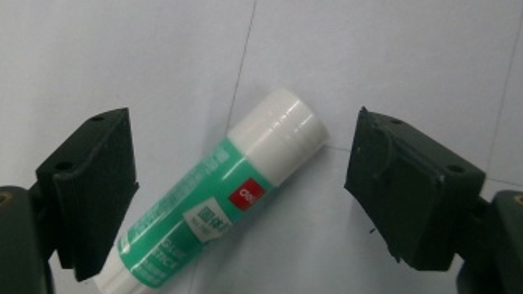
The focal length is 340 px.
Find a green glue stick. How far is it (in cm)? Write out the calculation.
Pixel: (271, 143)
Opposite edges: (184, 177), (230, 227)
Span in pixels = sqrt((230 - 184)**2 + (227 - 177)**2) = 68 px
Physical span ~ 2.4 cm
Depth = focal length * physical span / span in pixels = 340 * 2.4 / 68 = 12.0 cm
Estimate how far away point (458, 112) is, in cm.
11.9
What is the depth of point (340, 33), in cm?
13.0
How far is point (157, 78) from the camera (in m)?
0.147
